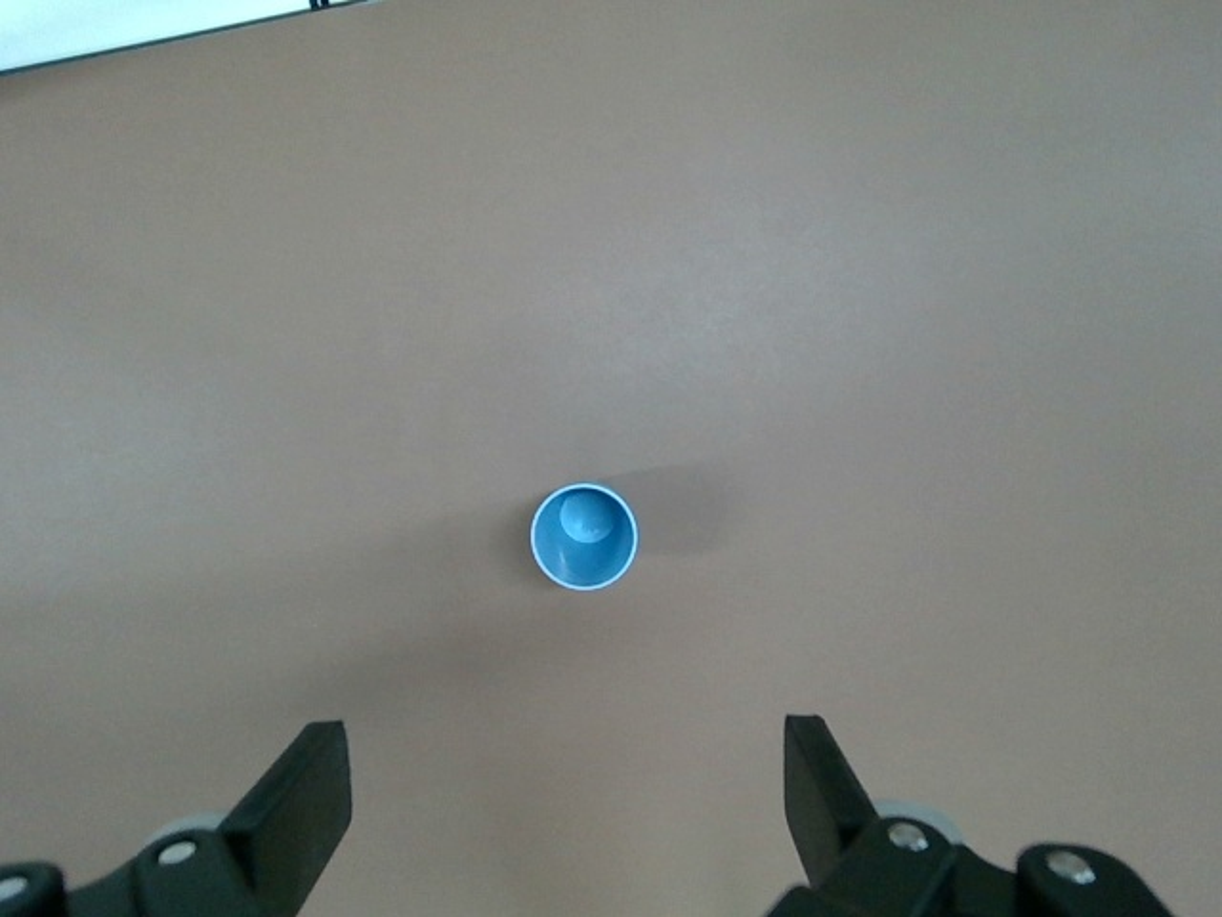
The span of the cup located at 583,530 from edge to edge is 8.5cm.
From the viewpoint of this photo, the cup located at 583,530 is 62.9cm away.
